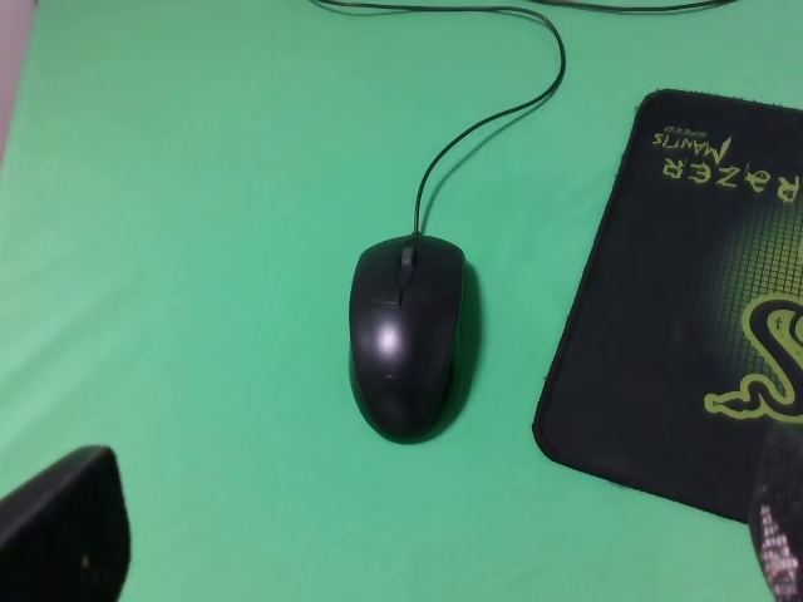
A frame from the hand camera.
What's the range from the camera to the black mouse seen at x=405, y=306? 0.366 meters.
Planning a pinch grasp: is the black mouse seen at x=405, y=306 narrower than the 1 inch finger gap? Nope.
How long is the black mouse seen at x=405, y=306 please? 0.106 meters.
